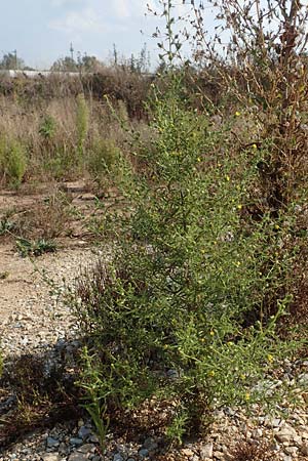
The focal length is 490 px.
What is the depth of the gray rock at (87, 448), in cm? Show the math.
Endpoints: (77, 450), (95, 447)
True size ≈ 8.6 cm
Size in pixels = √((95 − 77)² + (450 − 447)²) = 18 px
Depth = focal length × true size ÷ size in pixels = 490 × 8.6 ÷ 18 = 234.1 cm
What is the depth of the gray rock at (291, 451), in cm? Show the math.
Endpoints: (284, 451), (298, 451)
True size ≈ 6.3 cm
Size in pixels = 298 − 284 = 14 px
Depth = focal length × true size ÷ size in pixels = 490 × 6.3 ÷ 14 = 220.5 cm
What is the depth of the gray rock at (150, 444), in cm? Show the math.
Endpoints: (143, 445), (158, 445)
True size ≈ 6.6 cm
Size in pixels = 158 − 143 = 15 px
Depth = focal length × true size ÷ size in pixels = 490 × 6.6 ÷ 15 = 215.6 cm
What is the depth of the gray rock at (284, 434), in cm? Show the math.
Endpoints: (274, 436), (298, 436)
True size ≈ 10.9 cm
Size in pixels = 298 − 274 = 24 px
Depth = focal length × true size ÷ size in pixels = 490 × 10.9 ÷ 24 = 222.5 cm
